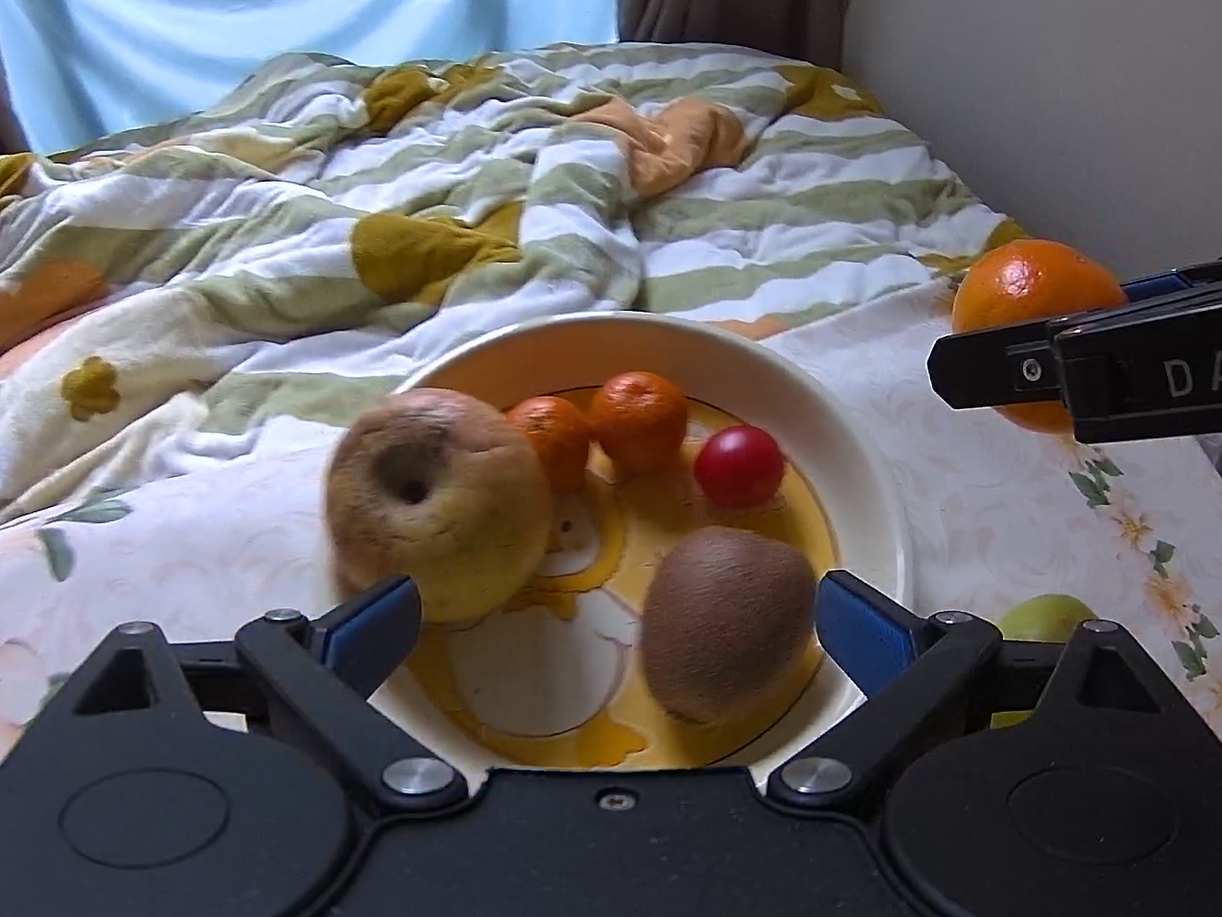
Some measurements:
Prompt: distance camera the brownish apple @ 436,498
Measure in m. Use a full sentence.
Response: The brownish apple @ 436,498 appears at a camera distance of 0.182 m.

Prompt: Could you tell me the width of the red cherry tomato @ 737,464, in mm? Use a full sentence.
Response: A grasp on the red cherry tomato @ 737,464 requires a jaw opening of about 33 mm.

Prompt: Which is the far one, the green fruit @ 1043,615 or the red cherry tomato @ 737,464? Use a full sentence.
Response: From the camera's viewpoint, the farther of the green fruit @ 1043,615 and the red cherry tomato @ 737,464 is the red cherry tomato.

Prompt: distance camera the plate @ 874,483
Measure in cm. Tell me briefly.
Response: The depth of the plate @ 874,483 is 22.7 cm.

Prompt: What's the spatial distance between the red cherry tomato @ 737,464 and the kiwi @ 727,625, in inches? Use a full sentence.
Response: From the red cherry tomato @ 737,464 to the kiwi @ 727,625 it is 2.8 in.

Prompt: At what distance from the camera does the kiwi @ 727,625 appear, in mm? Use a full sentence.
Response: Relative to the camera, the kiwi @ 727,625 sits at a depth of 178 mm.

